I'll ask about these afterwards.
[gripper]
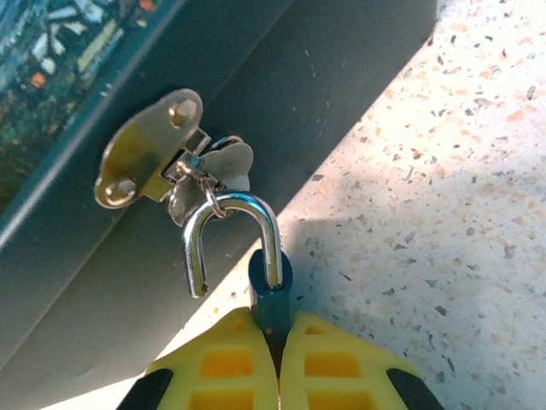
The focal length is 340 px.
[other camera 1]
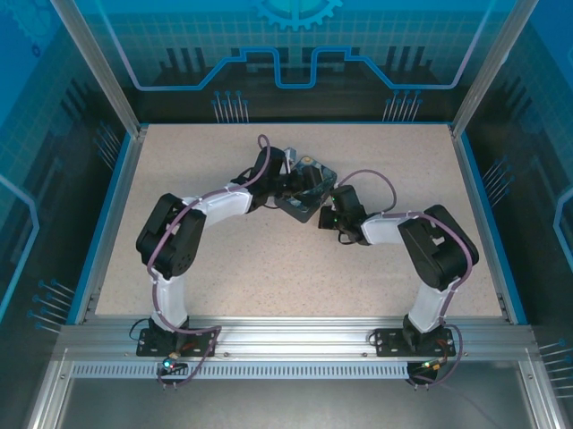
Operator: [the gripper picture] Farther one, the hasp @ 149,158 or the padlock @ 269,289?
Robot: The padlock is more distant.
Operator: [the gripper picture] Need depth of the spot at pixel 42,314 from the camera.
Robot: Looks like 6.4 cm.
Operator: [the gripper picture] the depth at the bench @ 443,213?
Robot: Roughly 9.5 cm from the viewpoint.
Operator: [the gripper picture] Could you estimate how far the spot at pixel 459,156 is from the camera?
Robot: Around 9.6 cm.
